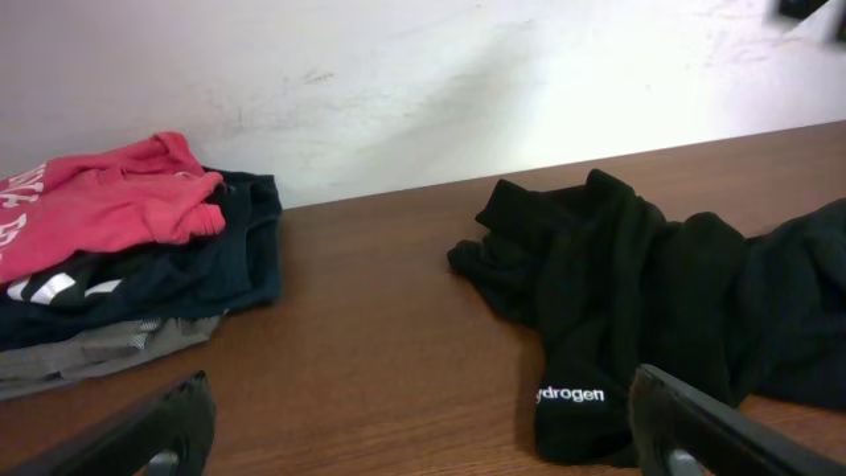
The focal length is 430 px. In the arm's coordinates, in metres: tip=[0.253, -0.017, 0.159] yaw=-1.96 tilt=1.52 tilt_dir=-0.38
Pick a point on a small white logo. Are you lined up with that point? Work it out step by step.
Small white logo: at (553, 394)
Spot straight below the gripper: below the image
Offset right in the image ~ 0.069 m
Offset up in the image ~ 0.132 m
Image right, in the arm's axes = (cos(yaw), sin(yaw)) = (cos(-1.96), sin(-1.96)) = (-0.379, -0.925)
Image up, in the arm's axes = (-sin(yaw), cos(yaw)) = (0.925, -0.379)
Move = offset right * image right + offset up * image up = 0.069 * (-0.379, -0.925) + 0.132 * (0.925, -0.379) = (0.096, -0.114) m
Goal = tip + move = (0.253, -0.017) + (0.096, -0.114) = (0.349, -0.131) m
Distance to move = sqrt(0.096**2 + (-0.114)**2) = 0.149 m
Lined up (within 0.02 m)? 0.149 >= 0.02, so no
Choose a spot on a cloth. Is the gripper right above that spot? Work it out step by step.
Cloth: at (103, 202)
Spot straight below the gripper: below the image
Offset right in the image ~ -0.295 m
Offset up in the image ~ 0.279 m
Image right, in the arm's axes = (cos(yaw), sin(yaw)) = (cos(-1.96), sin(-1.96)) = (-0.379, -0.925)
Image up, in the arm's axes = (-sin(yaw), cos(yaw)) = (0.925, -0.379)
Move = offset right * image right + offset up * image up = -0.295 * (-0.379, -0.925) + 0.279 * (0.925, -0.379) = (0.370, 0.167) m
Goal = tip + move = (0.253, -0.017) + (0.370, 0.167) = (0.623, 0.150) m
Distance to move = sqrt(0.370**2 + 0.167**2) = 0.406 m
Lined up (within 0.02 m)? 0.406 >= 0.02, so no
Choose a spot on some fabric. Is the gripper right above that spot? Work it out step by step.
Fabric: at (119, 345)
Spot straight below the gripper: below the image
Offset right in the image ~ -0.268 m
Offset up in the image ~ 0.194 m
Image right, in the arm's axes = (cos(yaw), sin(yaw)) = (cos(-1.96), sin(-1.96)) = (-0.379, -0.925)
Image up, in the arm's axes = (-sin(yaw), cos(yaw)) = (0.925, -0.379)
Move = offset right * image right + offset up * image up = -0.268 * (-0.379, -0.925) + 0.194 * (0.925, -0.379) = (0.281, 0.174) m
Goal = tip + move = (0.253, -0.017) + (0.281, 0.174) = (0.534, 0.157) m
Distance to move = sqrt(0.281**2 + 0.174**2) = 0.331 m
Lined up (within 0.02 m)? 0.331 >= 0.02, so no
